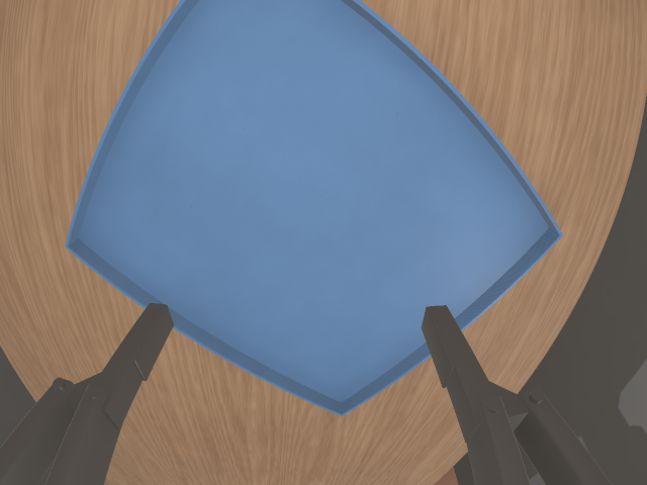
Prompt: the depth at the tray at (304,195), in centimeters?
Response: 16.6cm

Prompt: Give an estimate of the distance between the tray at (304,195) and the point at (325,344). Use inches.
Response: 4.2in

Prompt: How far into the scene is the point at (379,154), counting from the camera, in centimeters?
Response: 15.6cm

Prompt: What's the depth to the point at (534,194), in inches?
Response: 6.0in

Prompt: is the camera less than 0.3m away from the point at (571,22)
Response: yes

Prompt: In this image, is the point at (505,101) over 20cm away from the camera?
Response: no

